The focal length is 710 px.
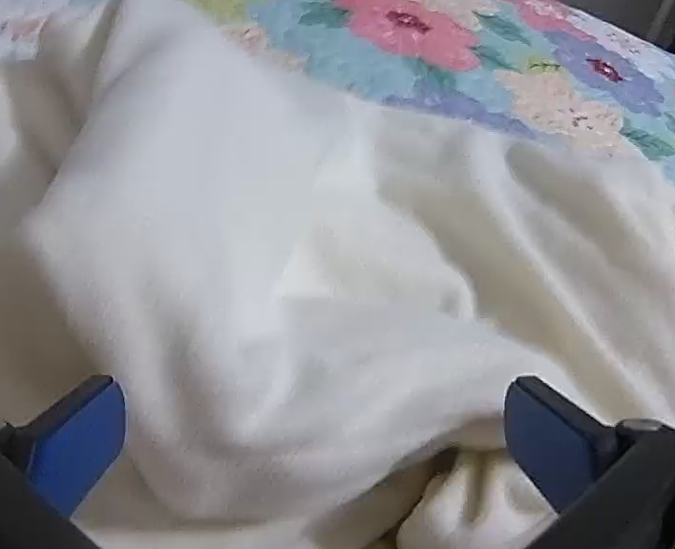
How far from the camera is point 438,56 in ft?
1.921

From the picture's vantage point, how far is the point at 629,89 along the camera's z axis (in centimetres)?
64.7

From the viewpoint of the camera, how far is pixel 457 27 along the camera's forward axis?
64.4cm

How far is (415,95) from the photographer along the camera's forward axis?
0.528 m

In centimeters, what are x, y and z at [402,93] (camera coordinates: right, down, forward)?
(5.0, -13.6, 52.4)

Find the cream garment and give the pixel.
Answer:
[258, 242]

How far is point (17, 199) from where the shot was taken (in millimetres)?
260

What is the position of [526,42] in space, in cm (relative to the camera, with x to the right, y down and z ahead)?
(18.9, -22.7, 66.1)

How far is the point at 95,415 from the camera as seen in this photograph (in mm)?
128

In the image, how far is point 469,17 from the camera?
2.200ft

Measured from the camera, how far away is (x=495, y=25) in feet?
2.213
